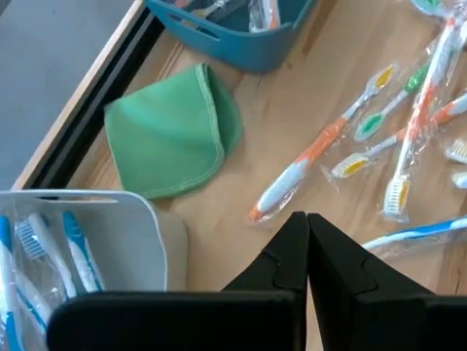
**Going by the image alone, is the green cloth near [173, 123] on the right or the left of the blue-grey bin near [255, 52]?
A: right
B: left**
B

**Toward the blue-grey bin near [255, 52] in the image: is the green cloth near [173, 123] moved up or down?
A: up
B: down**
A

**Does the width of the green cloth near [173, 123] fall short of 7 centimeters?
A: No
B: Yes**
A

